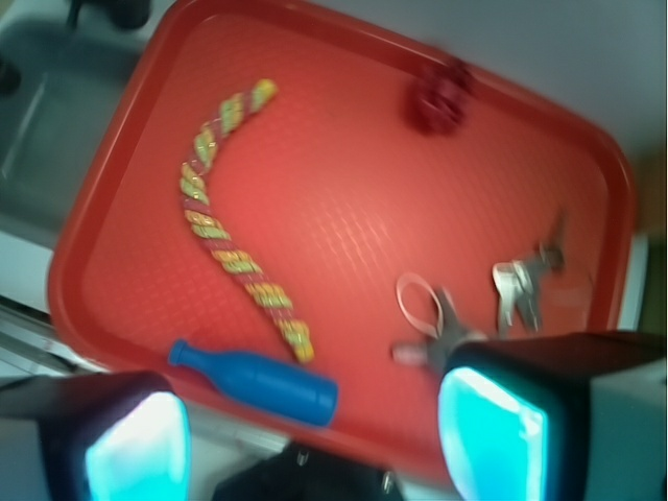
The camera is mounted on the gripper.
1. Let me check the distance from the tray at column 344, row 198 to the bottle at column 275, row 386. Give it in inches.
Just about 5.4 in.
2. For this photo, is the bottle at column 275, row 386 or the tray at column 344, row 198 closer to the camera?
The nearer one is the bottle.
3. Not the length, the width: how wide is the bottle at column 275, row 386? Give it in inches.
It measures about 1.2 in.
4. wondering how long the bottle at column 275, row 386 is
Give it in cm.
10.9 cm or so.
